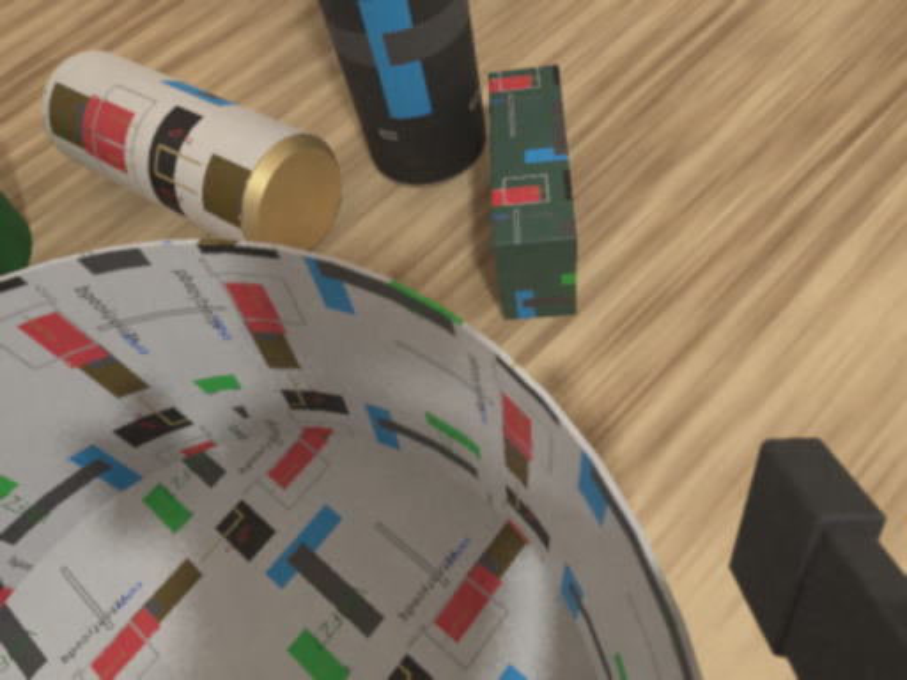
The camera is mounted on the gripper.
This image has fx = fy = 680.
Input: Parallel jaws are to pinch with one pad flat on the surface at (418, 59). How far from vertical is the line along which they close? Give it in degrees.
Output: 90 degrees.
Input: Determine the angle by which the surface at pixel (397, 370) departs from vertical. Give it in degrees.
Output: 5 degrees.
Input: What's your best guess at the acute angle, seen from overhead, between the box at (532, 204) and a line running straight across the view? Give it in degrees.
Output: 89 degrees.
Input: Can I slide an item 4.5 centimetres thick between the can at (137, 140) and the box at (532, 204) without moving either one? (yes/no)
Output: Yes.
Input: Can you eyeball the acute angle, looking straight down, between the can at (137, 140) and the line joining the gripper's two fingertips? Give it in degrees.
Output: 36 degrees.
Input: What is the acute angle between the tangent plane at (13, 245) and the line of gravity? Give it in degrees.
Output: 6 degrees.
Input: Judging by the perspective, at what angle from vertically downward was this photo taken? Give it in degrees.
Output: 32 degrees.
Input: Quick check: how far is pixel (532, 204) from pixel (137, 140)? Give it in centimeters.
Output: 16.2 centimetres.
